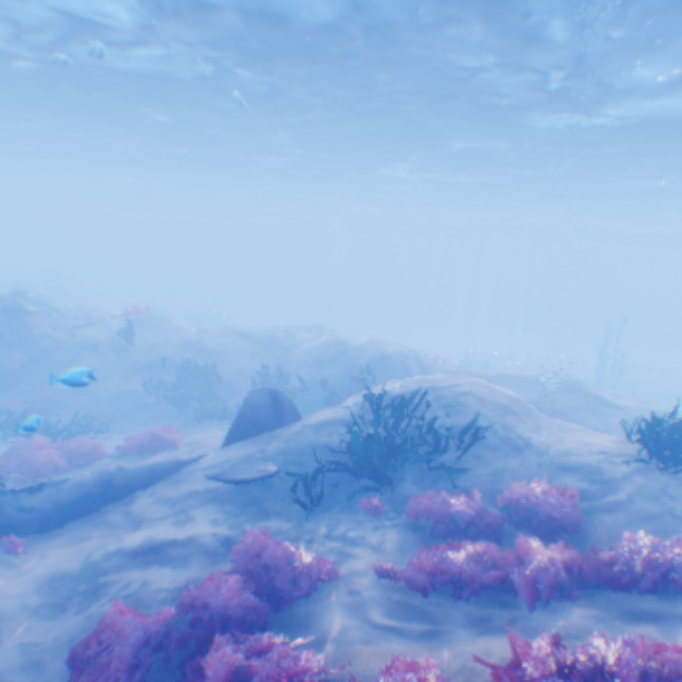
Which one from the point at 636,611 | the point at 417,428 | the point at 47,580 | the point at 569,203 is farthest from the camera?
the point at 569,203

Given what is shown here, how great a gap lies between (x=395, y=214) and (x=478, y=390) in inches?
2257

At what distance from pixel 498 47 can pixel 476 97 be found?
518 centimetres

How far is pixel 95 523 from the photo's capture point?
11005 millimetres

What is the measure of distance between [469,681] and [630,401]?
1776 cm

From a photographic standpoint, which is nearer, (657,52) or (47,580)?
(47,580)

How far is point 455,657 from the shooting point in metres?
6.46

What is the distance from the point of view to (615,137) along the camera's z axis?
2887cm

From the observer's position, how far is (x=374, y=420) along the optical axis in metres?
11.4

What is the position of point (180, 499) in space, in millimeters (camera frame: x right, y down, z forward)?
(-2834, 2883, 10961)

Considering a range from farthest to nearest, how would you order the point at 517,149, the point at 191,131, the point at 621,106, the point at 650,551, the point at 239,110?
the point at 191,131, the point at 517,149, the point at 239,110, the point at 621,106, the point at 650,551

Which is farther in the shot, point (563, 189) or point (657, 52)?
point (563, 189)

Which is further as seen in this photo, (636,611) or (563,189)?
(563,189)

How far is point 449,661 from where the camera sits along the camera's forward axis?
253 inches

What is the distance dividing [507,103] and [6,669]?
973 inches

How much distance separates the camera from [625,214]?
5339 cm

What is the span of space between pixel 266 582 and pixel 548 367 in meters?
43.5

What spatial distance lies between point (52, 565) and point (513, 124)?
2585 cm

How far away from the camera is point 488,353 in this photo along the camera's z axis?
53.0 meters

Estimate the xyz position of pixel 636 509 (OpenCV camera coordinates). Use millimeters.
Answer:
(4728, 2709, 9348)

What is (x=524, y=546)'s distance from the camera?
8.14 meters

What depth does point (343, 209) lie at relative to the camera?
66929 mm

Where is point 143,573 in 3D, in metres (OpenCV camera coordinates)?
(-2.89, 3.47, 9.02)
